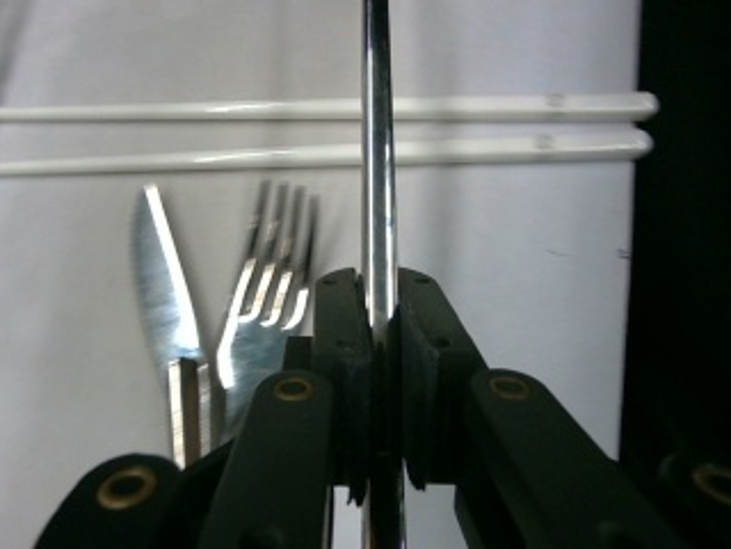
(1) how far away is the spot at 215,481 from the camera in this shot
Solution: 0.065 metres
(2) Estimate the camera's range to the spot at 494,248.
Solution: 0.159 metres
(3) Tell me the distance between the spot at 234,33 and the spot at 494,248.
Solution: 0.119 metres
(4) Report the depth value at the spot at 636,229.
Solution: 0.178 metres
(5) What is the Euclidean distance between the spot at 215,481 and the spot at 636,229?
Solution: 0.166 metres
